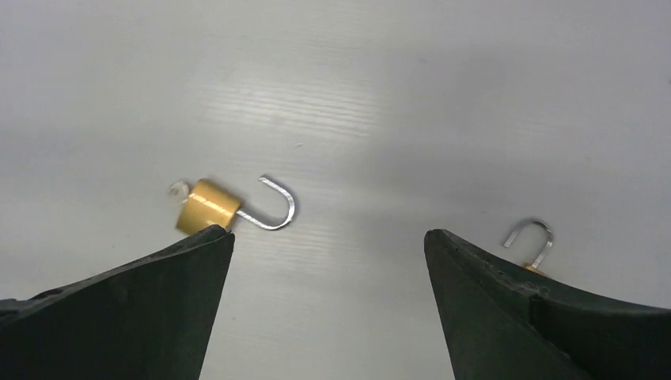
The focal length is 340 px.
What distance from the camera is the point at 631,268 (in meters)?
0.269

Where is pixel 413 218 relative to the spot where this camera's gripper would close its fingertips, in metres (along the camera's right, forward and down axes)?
(0.068, 0.129, 0.006)

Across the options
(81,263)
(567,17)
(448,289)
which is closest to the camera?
(448,289)

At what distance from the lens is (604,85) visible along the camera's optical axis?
25.3 cm

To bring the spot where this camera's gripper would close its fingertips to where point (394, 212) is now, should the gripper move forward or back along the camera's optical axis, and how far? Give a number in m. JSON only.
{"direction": "forward", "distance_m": 0.130}

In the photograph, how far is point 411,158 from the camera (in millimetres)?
272

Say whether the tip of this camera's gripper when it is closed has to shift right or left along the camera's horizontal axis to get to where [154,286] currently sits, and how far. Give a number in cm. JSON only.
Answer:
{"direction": "left", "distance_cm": 4.2}

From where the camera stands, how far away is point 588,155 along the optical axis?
261mm

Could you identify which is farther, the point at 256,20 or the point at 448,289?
the point at 256,20

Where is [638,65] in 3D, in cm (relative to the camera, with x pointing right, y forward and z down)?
(22.5, 24.9, -9.1)

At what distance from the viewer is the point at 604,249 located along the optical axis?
26.9 cm

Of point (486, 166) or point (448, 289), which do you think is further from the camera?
point (486, 166)

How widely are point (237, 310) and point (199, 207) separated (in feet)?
0.327

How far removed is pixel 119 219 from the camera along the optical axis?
300 mm

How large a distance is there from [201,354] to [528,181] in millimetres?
257

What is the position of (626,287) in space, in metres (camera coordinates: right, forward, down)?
(0.236, 0.272, 0.080)

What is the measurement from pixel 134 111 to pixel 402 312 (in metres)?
0.283

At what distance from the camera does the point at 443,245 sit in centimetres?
12.5

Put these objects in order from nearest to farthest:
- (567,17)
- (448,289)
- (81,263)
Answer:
(448,289) → (567,17) → (81,263)

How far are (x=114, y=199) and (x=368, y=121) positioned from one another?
0.757 ft

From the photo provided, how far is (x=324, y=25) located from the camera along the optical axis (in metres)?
0.264

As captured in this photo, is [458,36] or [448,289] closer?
[448,289]

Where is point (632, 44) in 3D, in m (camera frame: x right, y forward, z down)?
(0.220, 0.248, -0.105)

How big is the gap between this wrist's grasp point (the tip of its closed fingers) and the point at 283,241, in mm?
148

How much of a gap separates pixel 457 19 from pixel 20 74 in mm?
365

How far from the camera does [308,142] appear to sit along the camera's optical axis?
0.277m
